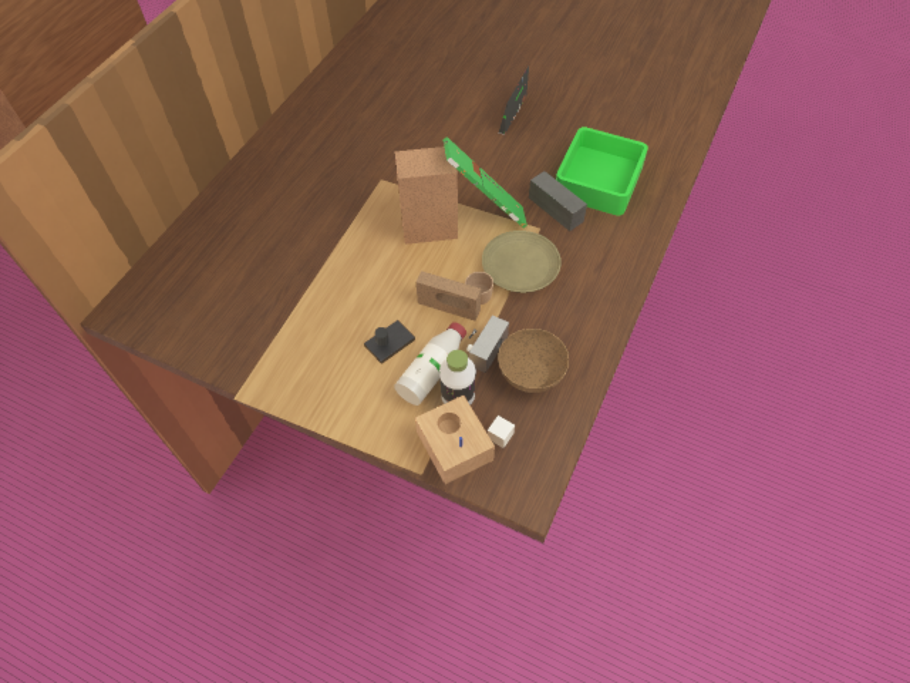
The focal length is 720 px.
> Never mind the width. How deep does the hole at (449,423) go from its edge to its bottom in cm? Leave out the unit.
2
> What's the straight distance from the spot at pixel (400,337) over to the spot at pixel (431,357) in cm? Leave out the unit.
9
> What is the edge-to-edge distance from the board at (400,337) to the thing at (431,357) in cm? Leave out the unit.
3
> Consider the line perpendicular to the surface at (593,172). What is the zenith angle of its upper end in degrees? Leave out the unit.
0
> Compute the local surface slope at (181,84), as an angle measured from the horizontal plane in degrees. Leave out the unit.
90
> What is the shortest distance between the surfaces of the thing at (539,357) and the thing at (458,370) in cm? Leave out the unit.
4
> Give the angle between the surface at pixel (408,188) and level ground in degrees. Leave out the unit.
90
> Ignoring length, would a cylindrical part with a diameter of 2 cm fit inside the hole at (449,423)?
yes
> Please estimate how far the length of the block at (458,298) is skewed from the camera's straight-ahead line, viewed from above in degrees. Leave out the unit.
68
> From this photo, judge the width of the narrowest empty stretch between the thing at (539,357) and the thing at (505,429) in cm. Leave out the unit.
5
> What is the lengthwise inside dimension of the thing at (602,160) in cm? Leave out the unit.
13
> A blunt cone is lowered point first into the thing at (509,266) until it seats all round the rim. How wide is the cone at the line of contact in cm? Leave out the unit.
13
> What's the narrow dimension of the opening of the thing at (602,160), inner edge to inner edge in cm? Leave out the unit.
12
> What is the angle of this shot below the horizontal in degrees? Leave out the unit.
57
